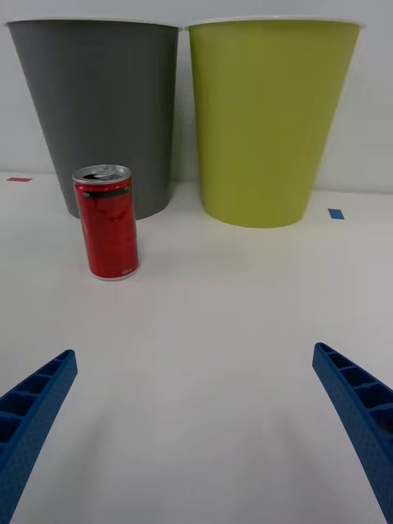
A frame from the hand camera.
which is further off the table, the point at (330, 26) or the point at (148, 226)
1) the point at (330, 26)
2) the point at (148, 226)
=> 1)
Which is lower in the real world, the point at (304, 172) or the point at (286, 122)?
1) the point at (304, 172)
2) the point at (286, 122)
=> 1)
